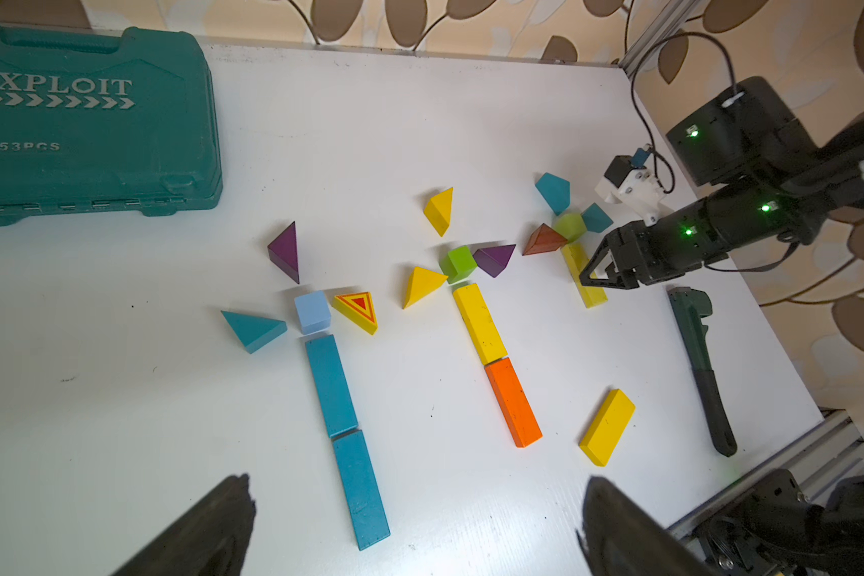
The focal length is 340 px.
Question: sideways offset the small green cube near (456, 266) vs gripper
Answer: From here, 0.047 metres right.

Question: Relative to where the hand is now, is the yellow bar near (476, 317) left or right?
Answer: I'm going with right.

Question: What distance along the pointing axis separates the jaws from the small green cube near (456, 266)?
Answer: Still 0.313 metres.

Question: remaining gripper advance to the yellow bar near (476, 317)?
Answer: It's 0.290 metres.

